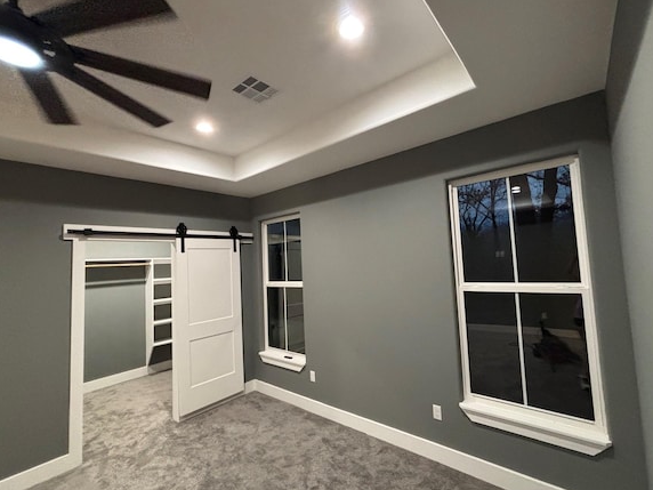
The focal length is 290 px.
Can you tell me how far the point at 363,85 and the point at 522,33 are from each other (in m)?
1.01

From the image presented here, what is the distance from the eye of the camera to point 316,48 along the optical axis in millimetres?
1690

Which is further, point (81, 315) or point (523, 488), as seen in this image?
point (81, 315)

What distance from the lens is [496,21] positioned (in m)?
1.22

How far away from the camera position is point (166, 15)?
1.22m

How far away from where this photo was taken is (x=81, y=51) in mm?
1361

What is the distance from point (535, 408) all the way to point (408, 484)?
1047 millimetres

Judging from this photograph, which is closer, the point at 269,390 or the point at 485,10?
the point at 485,10

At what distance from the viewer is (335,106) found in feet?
7.71

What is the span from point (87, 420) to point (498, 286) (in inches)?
174

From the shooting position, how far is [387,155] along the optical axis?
2.69 m

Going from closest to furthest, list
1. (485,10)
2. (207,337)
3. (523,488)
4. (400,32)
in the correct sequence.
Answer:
(485,10) → (400,32) → (523,488) → (207,337)

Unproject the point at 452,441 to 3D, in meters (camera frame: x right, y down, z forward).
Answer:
(0.98, 1.52, 2.23)

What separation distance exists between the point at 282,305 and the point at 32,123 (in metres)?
2.81

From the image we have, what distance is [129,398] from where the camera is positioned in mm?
3934

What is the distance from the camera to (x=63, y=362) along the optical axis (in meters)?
2.65

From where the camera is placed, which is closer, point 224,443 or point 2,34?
point 2,34

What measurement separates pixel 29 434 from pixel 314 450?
90.0 inches

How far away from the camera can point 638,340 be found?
144cm

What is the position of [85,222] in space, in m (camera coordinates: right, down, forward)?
(-2.25, -0.21, 2.87)

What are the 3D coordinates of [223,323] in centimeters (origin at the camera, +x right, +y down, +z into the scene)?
(-127, 98, 372)

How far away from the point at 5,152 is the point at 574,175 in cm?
417

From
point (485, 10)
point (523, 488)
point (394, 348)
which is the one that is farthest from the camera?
point (394, 348)
